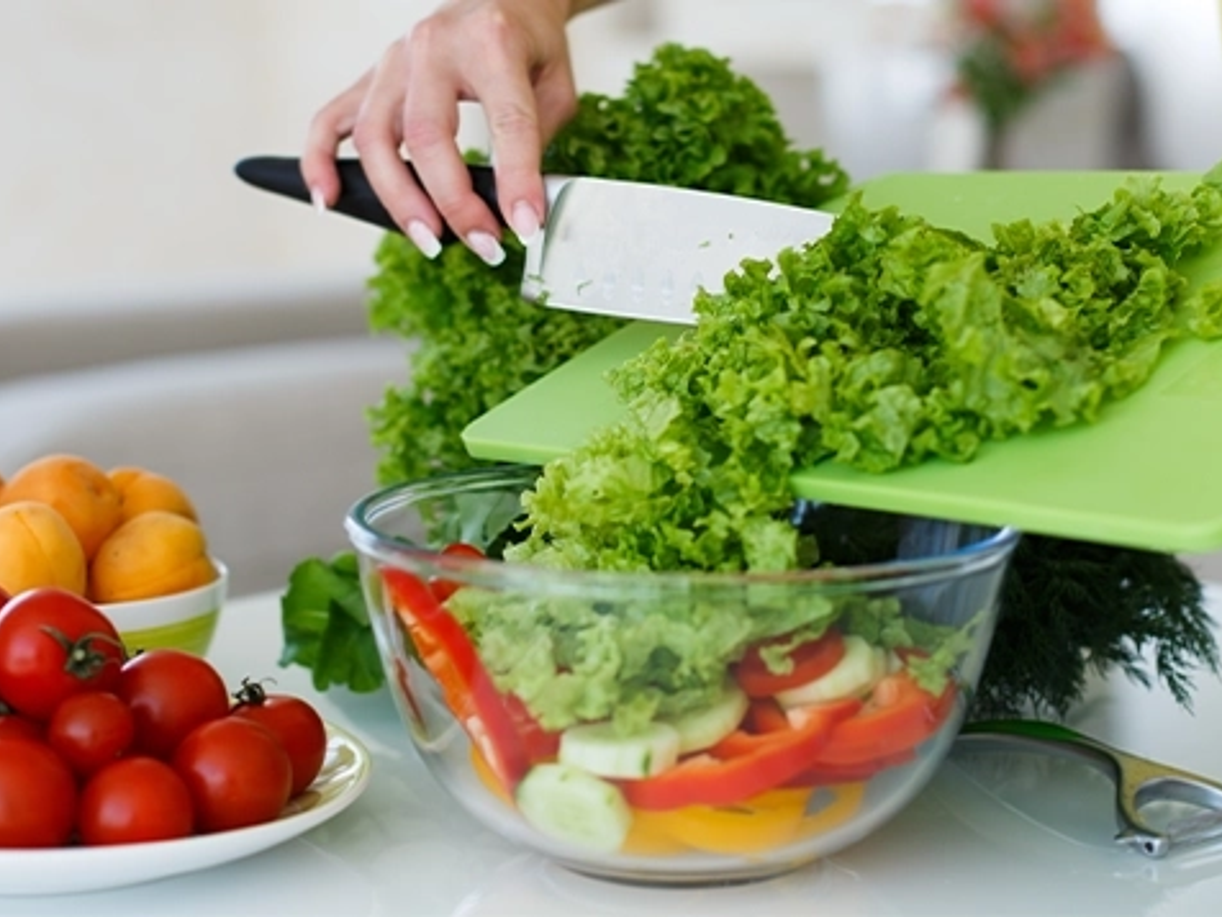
Operator: closer one? the clear glass salad bowl at (676, 681) / the knife
Tell me briefly.
Robot: The closer one is the clear glass salad bowl.
Operator: Verify: width of the knife > 2 cm? (Y/N)
Robot: Y.
Operator: Checking: how far is the knife at (602, 235) from the metal vegetable peeler at (1135, 787)? Tell me briefly.
Robot: Estimated: 31 cm.
